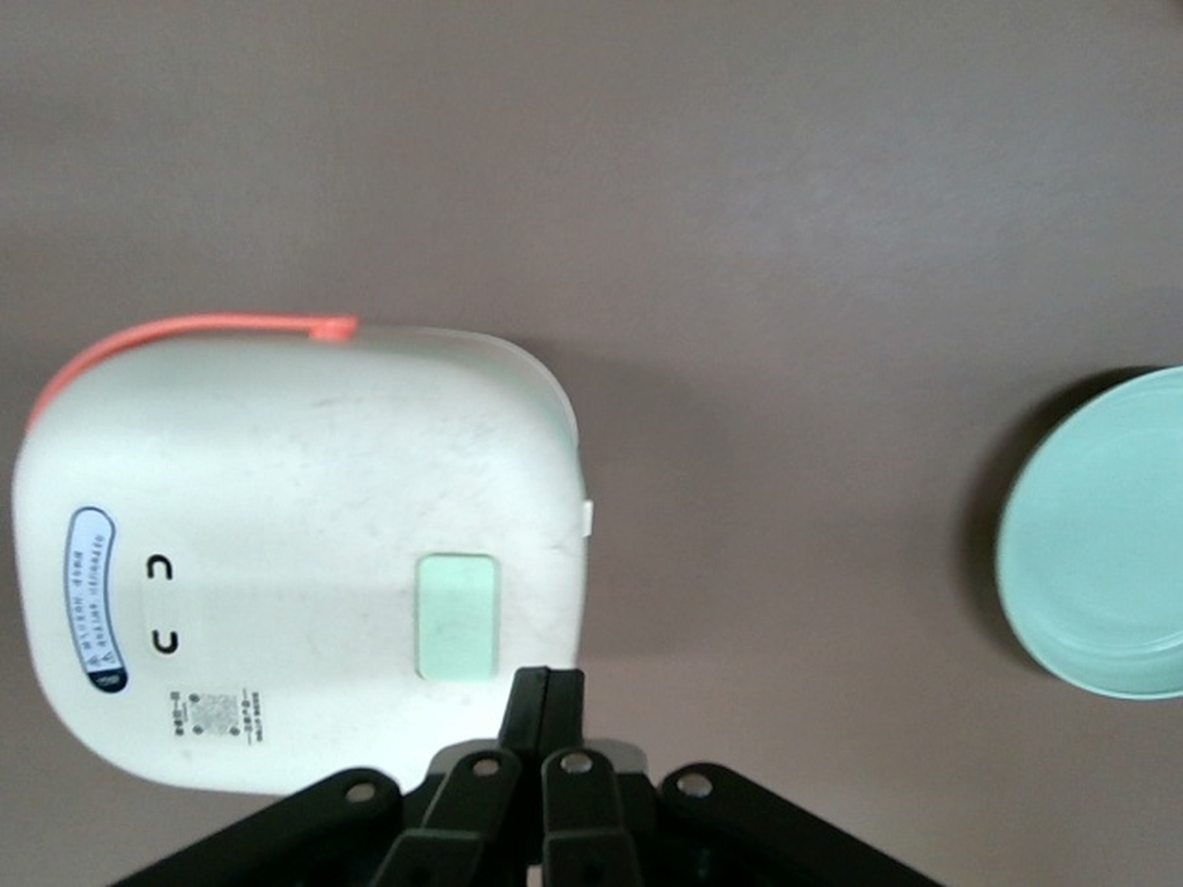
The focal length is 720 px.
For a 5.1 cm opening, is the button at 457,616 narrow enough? yes
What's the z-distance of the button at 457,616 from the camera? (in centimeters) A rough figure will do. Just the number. 22
